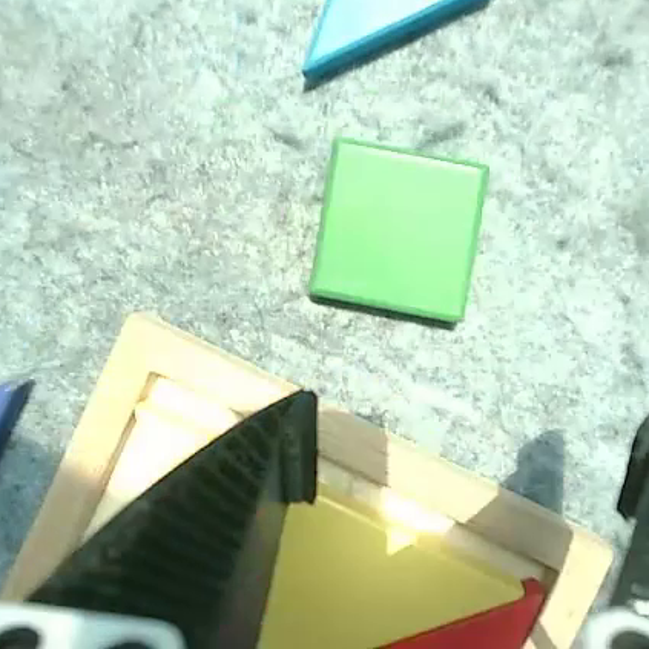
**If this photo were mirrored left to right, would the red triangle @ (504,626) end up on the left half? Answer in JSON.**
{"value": "yes"}

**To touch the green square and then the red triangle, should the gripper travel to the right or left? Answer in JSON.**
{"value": "right"}

